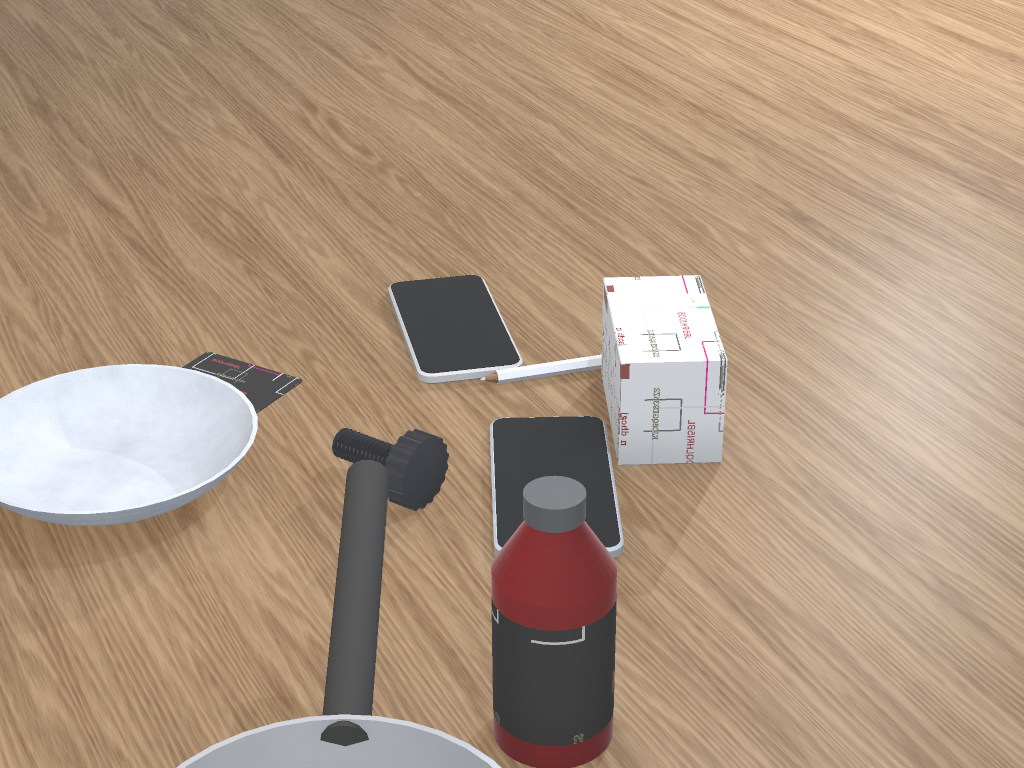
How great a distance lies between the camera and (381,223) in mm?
1472

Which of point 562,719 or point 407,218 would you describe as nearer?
point 562,719

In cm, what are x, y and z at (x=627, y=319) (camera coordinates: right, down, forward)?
(7.5, -4.2, 114.5)

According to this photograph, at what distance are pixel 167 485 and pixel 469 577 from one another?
214mm

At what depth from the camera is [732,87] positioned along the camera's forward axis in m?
1.762

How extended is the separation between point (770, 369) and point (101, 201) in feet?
2.029

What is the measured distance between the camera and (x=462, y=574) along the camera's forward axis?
40.38 inches

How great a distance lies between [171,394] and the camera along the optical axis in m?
1.171

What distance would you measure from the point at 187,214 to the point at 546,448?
1.638 ft

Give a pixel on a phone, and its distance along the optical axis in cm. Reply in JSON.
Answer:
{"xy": [452, 328], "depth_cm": 128.3}

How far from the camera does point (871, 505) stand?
108.7 centimetres

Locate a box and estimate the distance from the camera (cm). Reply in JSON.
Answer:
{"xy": [663, 370], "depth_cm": 109.8}

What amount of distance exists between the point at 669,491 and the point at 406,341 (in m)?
0.261

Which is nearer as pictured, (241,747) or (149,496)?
(241,747)

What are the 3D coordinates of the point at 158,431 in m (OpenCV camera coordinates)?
(-0.232, 0.031, 1.159)

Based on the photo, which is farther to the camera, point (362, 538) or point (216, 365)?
point (216, 365)

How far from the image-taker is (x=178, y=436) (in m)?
1.153

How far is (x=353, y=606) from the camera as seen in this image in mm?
818

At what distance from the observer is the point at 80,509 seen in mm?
1082
